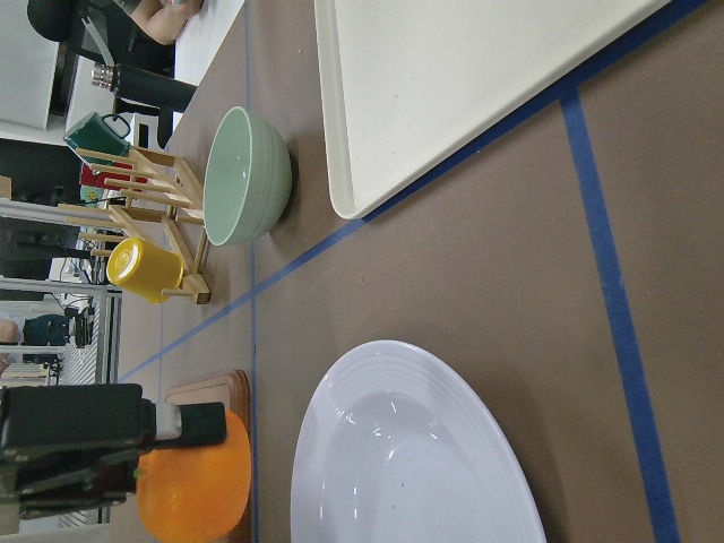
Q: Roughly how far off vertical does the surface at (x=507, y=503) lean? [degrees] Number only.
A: 77
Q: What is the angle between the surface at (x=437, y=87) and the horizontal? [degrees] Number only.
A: 0
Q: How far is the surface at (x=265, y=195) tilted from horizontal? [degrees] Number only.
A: 71
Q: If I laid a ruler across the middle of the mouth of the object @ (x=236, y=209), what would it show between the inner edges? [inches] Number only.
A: 5.0
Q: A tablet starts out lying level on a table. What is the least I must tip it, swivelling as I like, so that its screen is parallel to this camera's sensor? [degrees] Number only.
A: 57
